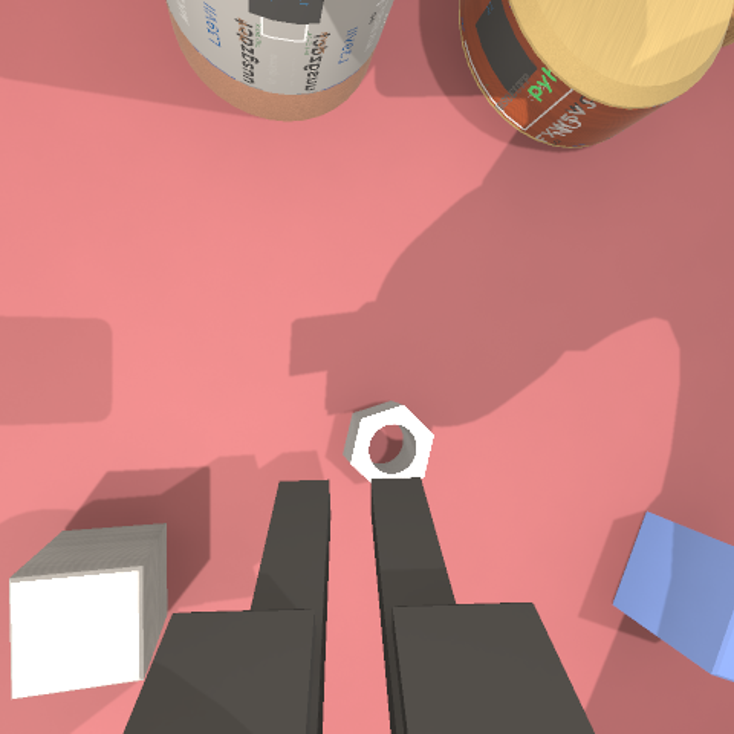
Which direction and how far sideways to align the fingertips with the block at 87,609?
A) left: 2.6 in B) right: 2.6 in
Answer: A
which direction should the robot hand go, and how much, to face the can at 587,60 straight on
A) right: 2.8 in / down: 4.3 in B) right: 2.8 in / up: 4.3 in C) left: 2.8 in / down: 4.3 in D) left: 2.8 in / up: 4.3 in
Answer: B
What left/right and up/down correction puts the cube at 725,607 dead ahead of the jaws?
A) right: 4.8 in / up: 2.1 in B) left: 4.8 in / down: 2.1 in C) right: 4.8 in / down: 2.1 in D) left: 4.8 in / up: 2.1 in
Answer: C
Would a 3 in advance of the TCP along its approach vector fall short of the nut?
A) Yes B) No
Answer: B
Needed: the hand-frame displacement taking the fingertips to point 144,139.
A) left: 2.5 in / up: 3.5 in / forward: 2.4 in B) left: 2.5 in / down: 3.5 in / forward: 2.4 in C) right: 2.5 in / up: 3.5 in / forward: 2.4 in D) right: 2.5 in / down: 3.5 in / forward: 2.4 in
Answer: A
